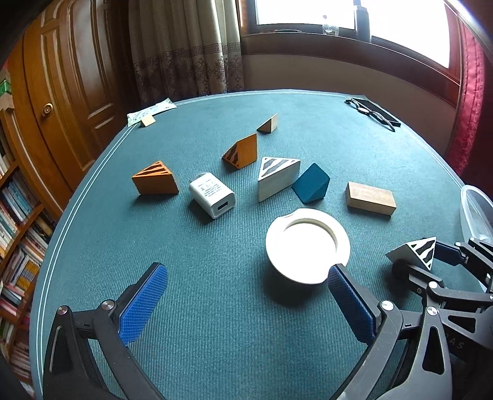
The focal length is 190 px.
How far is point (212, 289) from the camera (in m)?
0.137
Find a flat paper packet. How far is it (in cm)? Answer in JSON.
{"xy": [151, 109], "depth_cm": 45.3}
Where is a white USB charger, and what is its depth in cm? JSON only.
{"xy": [213, 195], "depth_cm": 17.6}
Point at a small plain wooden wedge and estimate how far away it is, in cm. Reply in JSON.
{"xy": [269, 124], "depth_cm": 28.5}
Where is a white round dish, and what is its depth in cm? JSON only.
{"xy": [308, 246], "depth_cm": 13.7}
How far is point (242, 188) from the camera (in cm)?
21.0
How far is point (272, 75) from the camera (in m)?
0.724
